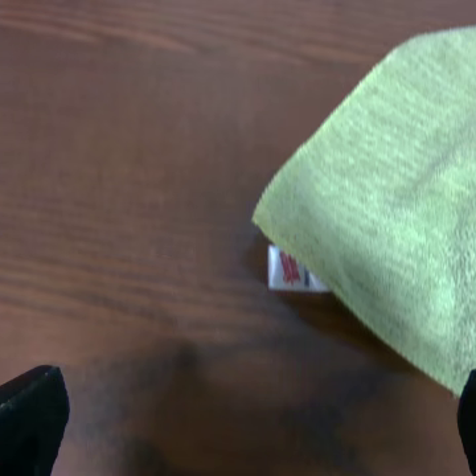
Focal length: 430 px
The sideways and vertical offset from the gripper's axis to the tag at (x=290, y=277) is 15mm right and 33mm down.
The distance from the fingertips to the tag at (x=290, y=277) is 109mm.
